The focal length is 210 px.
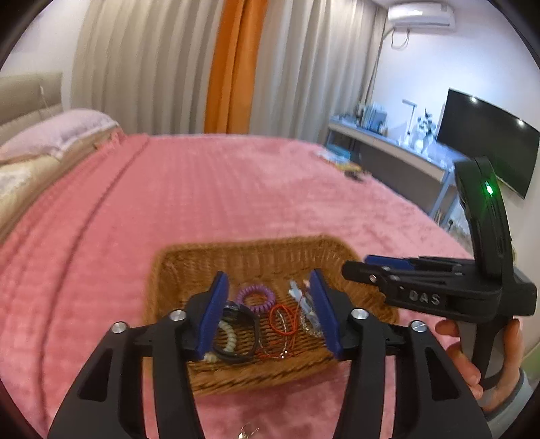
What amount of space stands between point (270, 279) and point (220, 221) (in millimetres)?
182

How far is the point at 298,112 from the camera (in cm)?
186.1

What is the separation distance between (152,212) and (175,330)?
0.418 metres

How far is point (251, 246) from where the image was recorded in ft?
0.947

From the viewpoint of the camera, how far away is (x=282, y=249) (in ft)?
1.002

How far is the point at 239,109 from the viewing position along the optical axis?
1666 mm

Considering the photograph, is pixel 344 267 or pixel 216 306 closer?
pixel 216 306

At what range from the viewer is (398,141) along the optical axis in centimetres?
172.0

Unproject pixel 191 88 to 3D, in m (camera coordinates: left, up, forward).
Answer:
(0.665, 1.139, 1.390)

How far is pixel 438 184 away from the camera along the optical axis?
1.155m

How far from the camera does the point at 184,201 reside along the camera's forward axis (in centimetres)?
47.4

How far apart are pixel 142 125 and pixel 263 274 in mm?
1827

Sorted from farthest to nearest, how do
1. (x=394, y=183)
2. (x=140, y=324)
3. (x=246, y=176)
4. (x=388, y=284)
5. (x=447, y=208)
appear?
1. (x=394, y=183)
2. (x=447, y=208)
3. (x=246, y=176)
4. (x=140, y=324)
5. (x=388, y=284)

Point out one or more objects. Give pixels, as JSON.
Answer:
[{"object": "purple coil hair tie", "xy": [254, 298]}, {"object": "black band", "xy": [251, 322]}, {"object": "red cord", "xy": [284, 318]}]

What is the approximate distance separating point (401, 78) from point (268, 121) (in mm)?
1548

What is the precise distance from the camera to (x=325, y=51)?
1512 millimetres

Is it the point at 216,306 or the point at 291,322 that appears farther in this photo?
the point at 291,322

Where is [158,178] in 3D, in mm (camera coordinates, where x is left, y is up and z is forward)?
(344, 140, 567)
